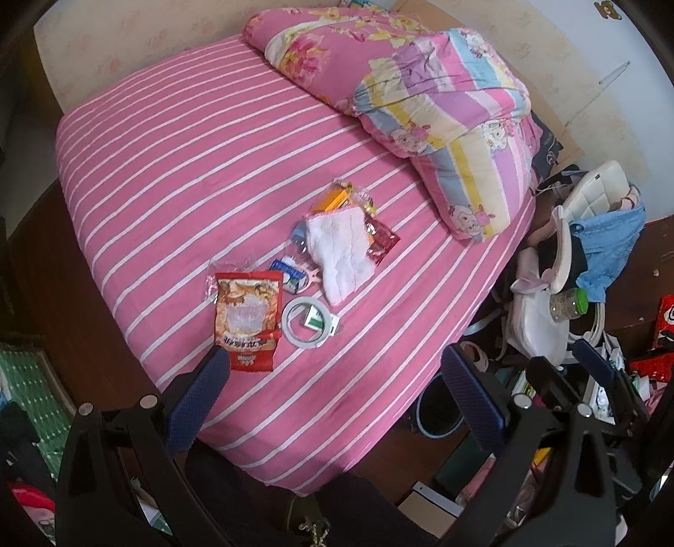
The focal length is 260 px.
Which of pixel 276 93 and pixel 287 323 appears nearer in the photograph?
pixel 287 323

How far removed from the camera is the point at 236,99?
2.001 ft

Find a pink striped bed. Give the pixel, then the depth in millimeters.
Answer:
(177, 139), 524 millimeters

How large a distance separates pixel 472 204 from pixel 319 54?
64.1 cm

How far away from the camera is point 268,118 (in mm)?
622

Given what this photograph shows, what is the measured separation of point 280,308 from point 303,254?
0.432 feet

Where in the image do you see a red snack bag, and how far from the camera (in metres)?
(247, 319), 0.480 metres

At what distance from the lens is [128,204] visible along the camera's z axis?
450 mm

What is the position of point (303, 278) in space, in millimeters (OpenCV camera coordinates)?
(-59, 11, 500)

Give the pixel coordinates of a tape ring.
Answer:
(304, 322)

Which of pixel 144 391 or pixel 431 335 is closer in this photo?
pixel 431 335

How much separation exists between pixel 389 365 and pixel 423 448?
85.5 centimetres

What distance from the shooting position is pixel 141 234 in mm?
451

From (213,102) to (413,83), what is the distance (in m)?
0.56

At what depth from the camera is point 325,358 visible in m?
0.52

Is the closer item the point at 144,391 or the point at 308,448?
the point at 308,448

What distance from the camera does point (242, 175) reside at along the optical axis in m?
0.56

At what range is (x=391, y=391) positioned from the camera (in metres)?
0.55

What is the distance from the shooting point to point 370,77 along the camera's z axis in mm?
500

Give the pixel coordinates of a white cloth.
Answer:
[340, 255]

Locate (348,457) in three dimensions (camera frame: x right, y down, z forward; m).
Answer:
(0.034, 0.436, 0.498)
